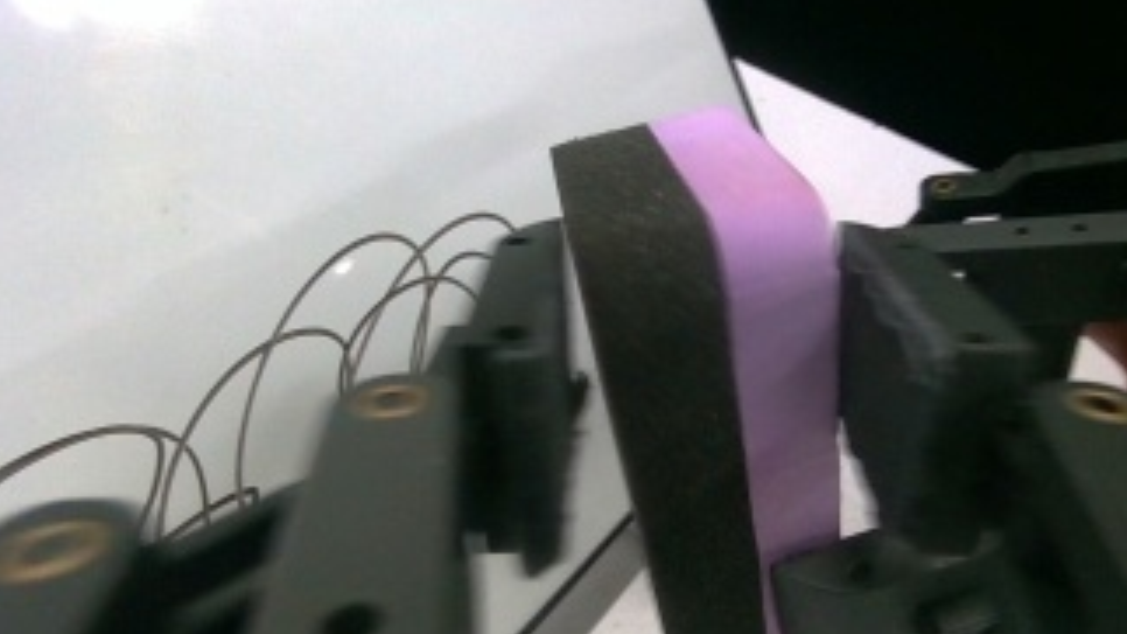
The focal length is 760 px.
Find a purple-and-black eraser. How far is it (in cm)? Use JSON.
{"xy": [698, 225], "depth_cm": 8.8}
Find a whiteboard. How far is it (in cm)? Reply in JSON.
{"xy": [208, 103], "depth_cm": 14.7}
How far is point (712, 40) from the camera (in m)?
0.256
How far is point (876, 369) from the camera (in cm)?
8.7
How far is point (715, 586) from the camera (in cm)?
10.8
